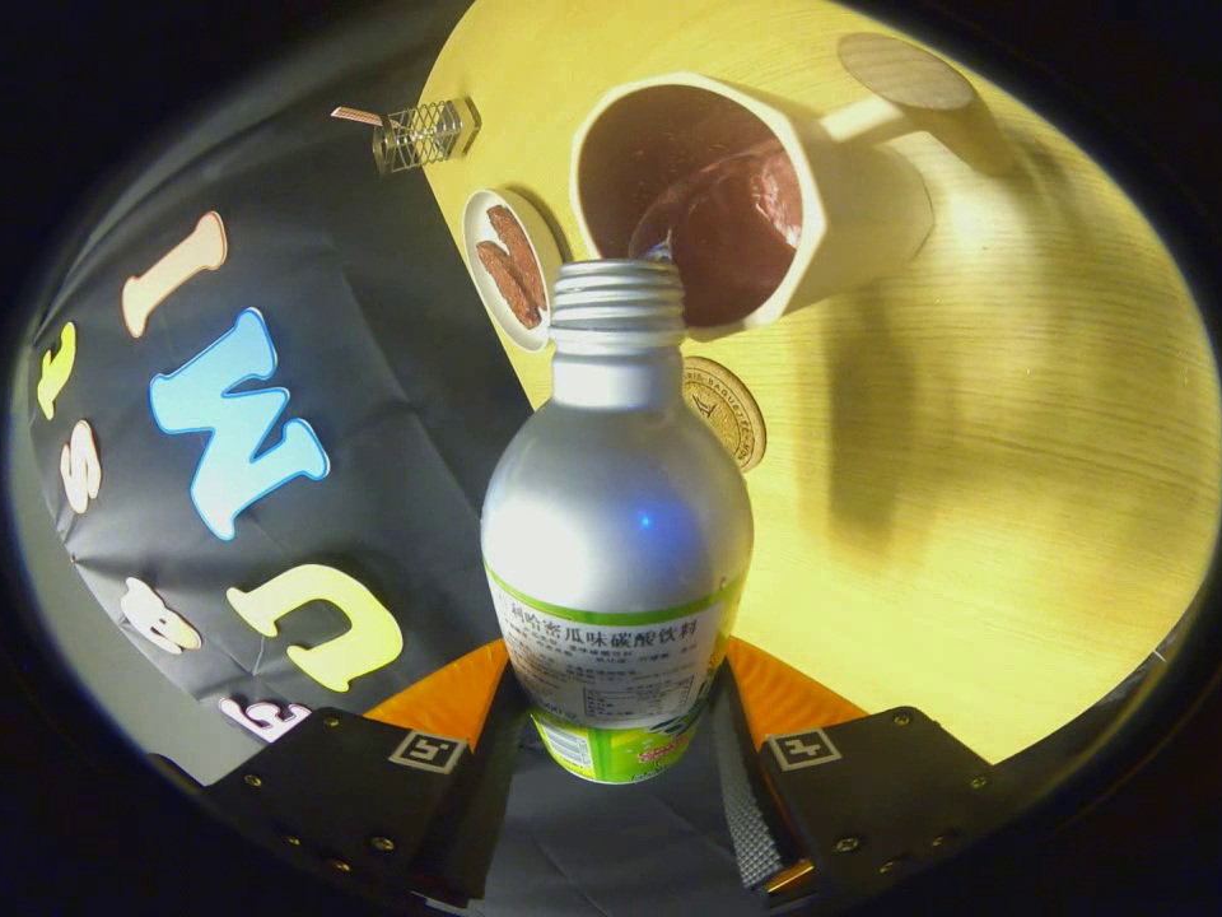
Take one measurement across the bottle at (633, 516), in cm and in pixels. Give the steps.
Actual size ≈ 5.9 cm
Edges: (482, 547), (748, 493)
Apparent size = √((748 − 482)² + (547 − 493)²) = 271 px
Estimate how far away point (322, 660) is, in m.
0.57
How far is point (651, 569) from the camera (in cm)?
7.5
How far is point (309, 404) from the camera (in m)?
0.54
